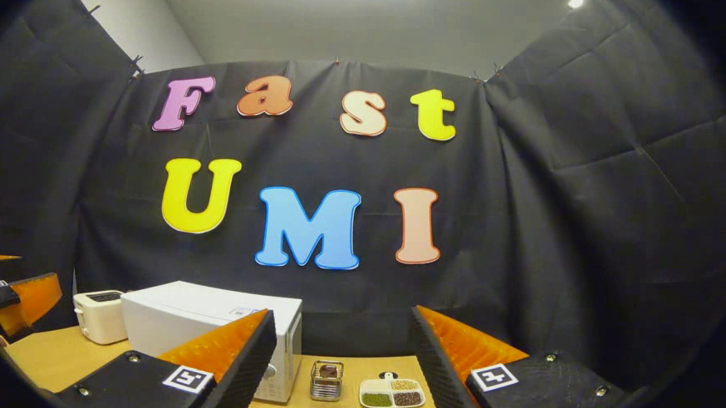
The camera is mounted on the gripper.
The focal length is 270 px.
Please report the distance between the lens and the surface at 542,267. Measure in mm. Tell me briefly. -> It's about 707mm away.
Please report the distance between the lens and the surface at 143,215. Measure in mm. Tell me briefly. -> It's about 786mm away.
Please report the distance between the lens and the surface at 201,378. Measure in mm. Tell me briefly. -> It's about 64mm away.
Please report the distance between the lens and the surface at 148,331. Measure in mm. Tell me briefly. -> It's about 382mm away.
Please report the distance between the lens and the surface at 280,111. Measure in mm. Tell me briefly. -> It's about 965mm away.
Please report the distance between the lens and the surface at 404,83. Measure in mm. Tell me briefly. -> It's about 1085mm away.
What's the camera depth reading for the surface at 452,253? Measure in mm. Tell me briefly. -> Somewhere near 890mm.
